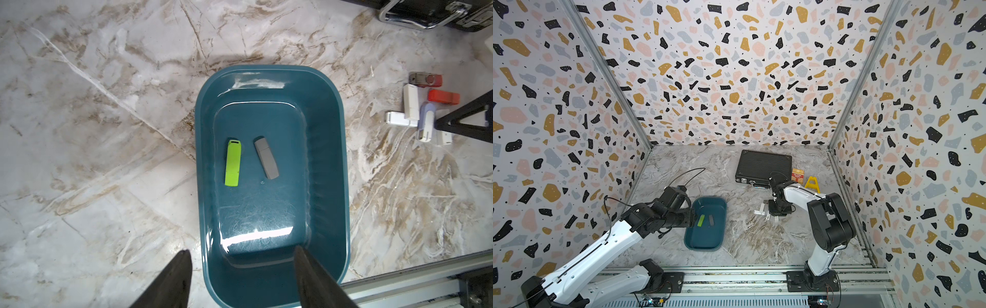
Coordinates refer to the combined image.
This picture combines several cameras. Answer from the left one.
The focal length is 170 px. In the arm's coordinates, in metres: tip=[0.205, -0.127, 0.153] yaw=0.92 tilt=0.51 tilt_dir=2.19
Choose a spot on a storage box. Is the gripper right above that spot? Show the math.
Storage box: at (330, 159)
Spot straight below the gripper: (227, 200)
Gap right in the image ≈ 0.133 m
Gap up in the image ≈ 0.052 m
Image right, in the arm's axes = (cos(yaw), sin(yaw)) = (cos(0.92), sin(0.92)) = (0.606, 0.796)
Image up, in the arm's axes = (-sin(yaw), cos(yaw)) = (-0.796, 0.606)
Move = gap right × image right + gap up × image up = 0.133 × (0.606, 0.796) + 0.052 × (-0.796, 0.606) = (0.039, 0.137) m
Goal = tip + move = (0.205, -0.127) + (0.039, 0.137) = (0.244, 0.010) m
Length of the move = √(0.039² + 0.137²) = 0.142 m
Lined up (within 0.02 m)? 0.142 ≥ 0.02, so no
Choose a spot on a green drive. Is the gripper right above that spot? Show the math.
Green drive: at (233, 163)
Spot straight below the gripper: (227, 200)
Gap right in the image ≈ 0.008 m
Gap up in the image ≈ 0.047 m
Image right, in the arm's axes = (cos(yaw), sin(yaw)) = (cos(0.92), sin(0.92)) = (0.606, 0.796)
Image up, in the arm's axes = (-sin(yaw), cos(yaw)) = (-0.796, 0.606)
Move = gap right × image right + gap up × image up = 0.008 × (0.606, 0.796) + 0.047 × (-0.796, 0.606) = (-0.033, 0.035) m
Goal = tip + move = (0.205, -0.127) + (-0.033, 0.035) = (0.172, -0.092) m
Length of the move = √((-0.033)² + 0.035²) = 0.048 m
Lined up (within 0.02 m)? 0.048 ≥ 0.02, so no
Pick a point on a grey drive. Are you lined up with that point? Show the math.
Grey drive: at (266, 157)
Spot straight below the gripper: (227, 200)
Gap right in the image ≈ 0.054 m
Gap up in the image ≈ 0.055 m
Image right, in the arm's axes = (cos(yaw), sin(yaw)) = (cos(0.92), sin(0.92)) = (0.606, 0.796)
Image up, in the arm's axes = (-sin(yaw), cos(yaw)) = (-0.796, 0.606)
Move = gap right × image right + gap up × image up = 0.054 × (0.606, 0.796) + 0.055 × (-0.796, 0.606) = (-0.011, 0.076) m
Goal = tip + move = (0.205, -0.127) + (-0.011, 0.076) = (0.194, -0.051) m
Length of the move = √((-0.011)² + 0.076²) = 0.077 m
Lined up (within 0.02 m)? 0.077 ≥ 0.02, so no
